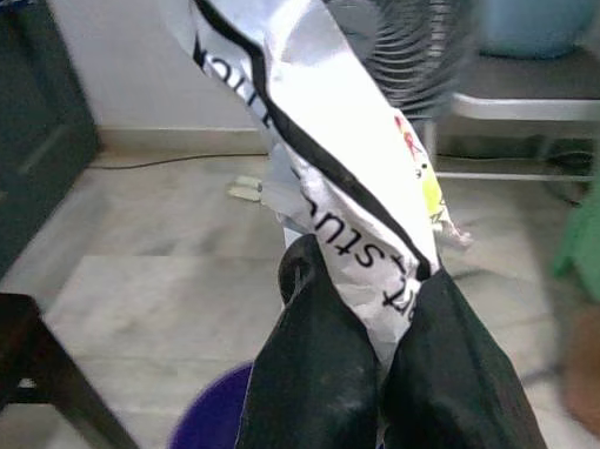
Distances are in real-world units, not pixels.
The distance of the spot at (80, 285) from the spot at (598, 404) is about one hundred seven centimetres.
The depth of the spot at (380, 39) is forty-five centimetres.
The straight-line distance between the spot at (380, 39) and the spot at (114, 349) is eighty-one centimetres.
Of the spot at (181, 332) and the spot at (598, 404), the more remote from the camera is the spot at (181, 332).
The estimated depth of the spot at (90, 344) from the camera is ninety-nine centimetres.
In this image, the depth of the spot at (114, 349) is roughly ninety-eight centimetres.
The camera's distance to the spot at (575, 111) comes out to eighty-eight centimetres.
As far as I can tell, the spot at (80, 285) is one hundred eleven centimetres from the camera.
